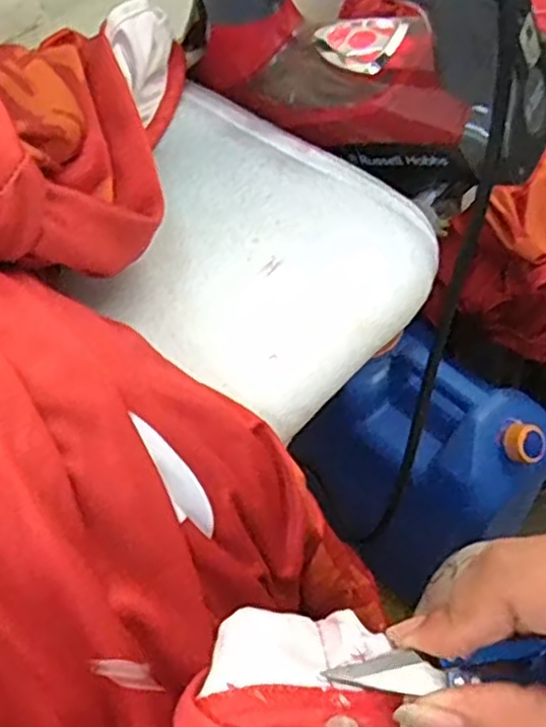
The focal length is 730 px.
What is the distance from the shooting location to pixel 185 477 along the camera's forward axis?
12.12 inches

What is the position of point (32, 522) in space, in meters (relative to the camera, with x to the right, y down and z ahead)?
(-0.080, 0.053, 0.247)

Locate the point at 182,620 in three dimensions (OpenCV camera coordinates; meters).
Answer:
(-0.038, 0.108, 0.307)

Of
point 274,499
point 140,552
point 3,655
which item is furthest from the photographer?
point 274,499

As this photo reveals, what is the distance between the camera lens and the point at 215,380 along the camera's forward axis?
1.220ft

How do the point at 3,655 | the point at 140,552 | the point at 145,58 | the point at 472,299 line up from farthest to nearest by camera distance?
the point at 472,299, the point at 145,58, the point at 140,552, the point at 3,655

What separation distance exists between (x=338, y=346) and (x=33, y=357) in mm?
180

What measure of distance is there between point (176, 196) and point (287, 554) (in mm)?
219

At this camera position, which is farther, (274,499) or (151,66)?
(151,66)

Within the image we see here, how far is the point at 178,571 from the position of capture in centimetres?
30.2

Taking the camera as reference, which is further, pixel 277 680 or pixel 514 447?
pixel 514 447

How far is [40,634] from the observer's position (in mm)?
256

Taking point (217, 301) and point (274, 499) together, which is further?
point (217, 301)

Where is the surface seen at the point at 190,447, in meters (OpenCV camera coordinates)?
(-0.035, 0.036, 0.311)

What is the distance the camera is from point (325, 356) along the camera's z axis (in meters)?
0.394

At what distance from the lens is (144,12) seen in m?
0.469

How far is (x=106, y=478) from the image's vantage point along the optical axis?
27.9 cm

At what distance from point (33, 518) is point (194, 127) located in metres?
0.310

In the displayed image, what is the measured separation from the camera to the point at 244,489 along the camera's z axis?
33.8 centimetres

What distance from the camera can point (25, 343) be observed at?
267 mm

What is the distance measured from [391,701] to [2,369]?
0.166 meters

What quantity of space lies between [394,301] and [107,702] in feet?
0.816

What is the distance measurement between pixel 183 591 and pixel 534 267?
1.812 ft
